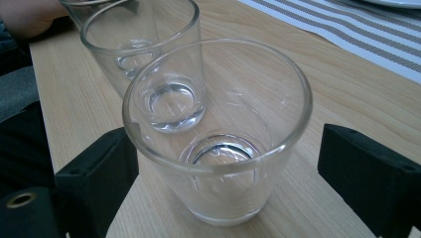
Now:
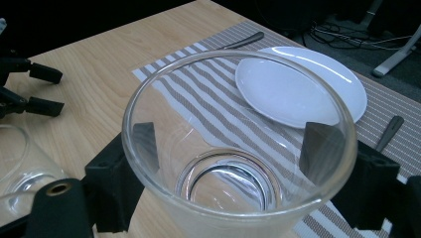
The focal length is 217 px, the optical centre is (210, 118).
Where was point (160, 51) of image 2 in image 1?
out of view
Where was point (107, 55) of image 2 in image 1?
out of view
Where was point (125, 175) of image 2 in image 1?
on the gripper
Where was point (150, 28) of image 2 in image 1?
out of view
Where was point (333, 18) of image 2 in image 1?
out of view
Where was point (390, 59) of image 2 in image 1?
out of view
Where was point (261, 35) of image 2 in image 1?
out of view
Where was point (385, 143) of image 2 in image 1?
out of view
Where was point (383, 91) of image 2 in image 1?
out of view
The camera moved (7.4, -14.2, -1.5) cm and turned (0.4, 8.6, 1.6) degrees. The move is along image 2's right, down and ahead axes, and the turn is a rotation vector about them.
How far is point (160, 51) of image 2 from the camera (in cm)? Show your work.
Same point in image 1: out of view, so can't triangulate
Estimated depth ≈ 42.6 cm
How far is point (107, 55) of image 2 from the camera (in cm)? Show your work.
Same point in image 1: out of view, so can't triangulate
Estimated depth ≈ 41.8 cm
